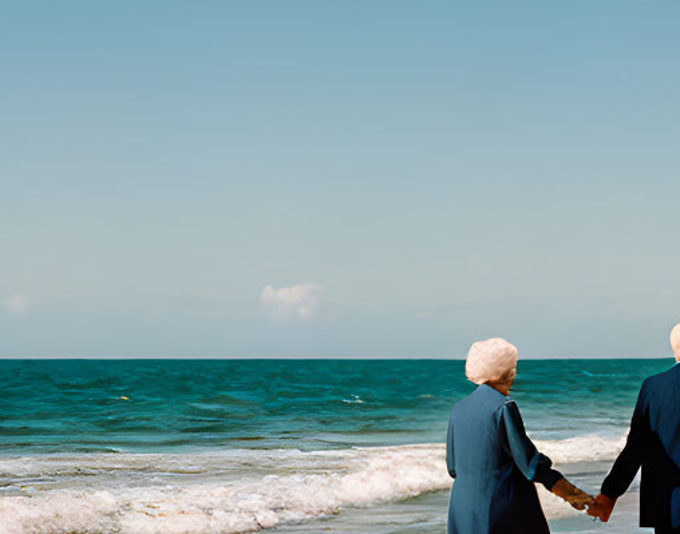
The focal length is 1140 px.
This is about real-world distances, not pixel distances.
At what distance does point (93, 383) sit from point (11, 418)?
2418cm

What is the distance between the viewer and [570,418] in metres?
36.6

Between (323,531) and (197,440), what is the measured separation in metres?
15.4

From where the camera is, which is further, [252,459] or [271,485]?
[252,459]

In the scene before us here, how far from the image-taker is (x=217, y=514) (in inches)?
526

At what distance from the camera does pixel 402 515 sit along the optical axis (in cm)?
1399

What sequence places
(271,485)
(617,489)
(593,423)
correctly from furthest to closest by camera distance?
(593,423) → (271,485) → (617,489)

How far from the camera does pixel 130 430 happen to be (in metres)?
30.9

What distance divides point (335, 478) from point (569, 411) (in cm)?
2541

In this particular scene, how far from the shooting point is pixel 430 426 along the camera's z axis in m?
33.4

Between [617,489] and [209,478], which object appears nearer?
[617,489]

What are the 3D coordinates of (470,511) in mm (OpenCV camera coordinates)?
(666, 1255, 5740)

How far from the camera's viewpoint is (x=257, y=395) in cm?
4981

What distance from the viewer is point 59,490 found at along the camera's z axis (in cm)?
1712

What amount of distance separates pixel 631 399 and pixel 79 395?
78.9ft

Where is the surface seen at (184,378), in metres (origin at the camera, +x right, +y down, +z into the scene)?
(-9.18, 6.71, 69.08)

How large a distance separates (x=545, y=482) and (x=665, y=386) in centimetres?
81

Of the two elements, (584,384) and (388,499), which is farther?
(584,384)

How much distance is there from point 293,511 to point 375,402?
32.6 metres

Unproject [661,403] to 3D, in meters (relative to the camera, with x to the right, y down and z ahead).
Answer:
(1.67, 0.71, 5.76)

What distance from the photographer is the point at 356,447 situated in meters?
25.4

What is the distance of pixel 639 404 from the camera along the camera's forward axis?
599 cm

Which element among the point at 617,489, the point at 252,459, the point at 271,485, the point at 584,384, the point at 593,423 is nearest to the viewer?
the point at 617,489
